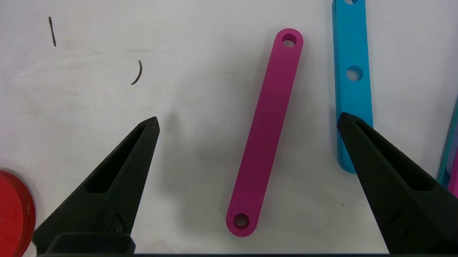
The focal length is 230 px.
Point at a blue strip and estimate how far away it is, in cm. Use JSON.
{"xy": [353, 99], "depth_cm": 13.6}
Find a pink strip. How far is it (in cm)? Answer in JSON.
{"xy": [247, 199], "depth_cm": 13.0}
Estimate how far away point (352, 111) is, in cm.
13.5
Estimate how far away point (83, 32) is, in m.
0.159
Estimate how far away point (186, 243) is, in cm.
13.6
